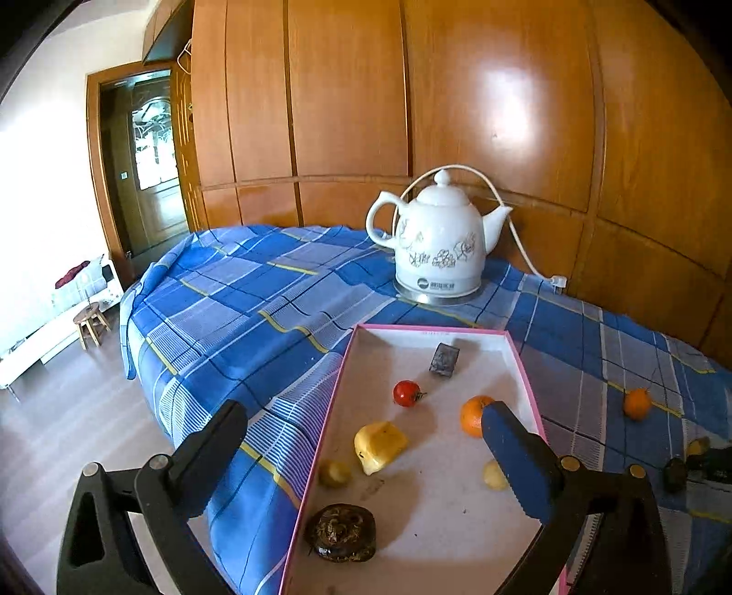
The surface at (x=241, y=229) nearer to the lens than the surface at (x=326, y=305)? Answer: No.
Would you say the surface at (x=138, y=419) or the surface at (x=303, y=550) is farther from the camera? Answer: The surface at (x=138, y=419).
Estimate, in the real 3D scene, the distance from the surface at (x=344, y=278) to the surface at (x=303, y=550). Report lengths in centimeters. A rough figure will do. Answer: ~42cm.
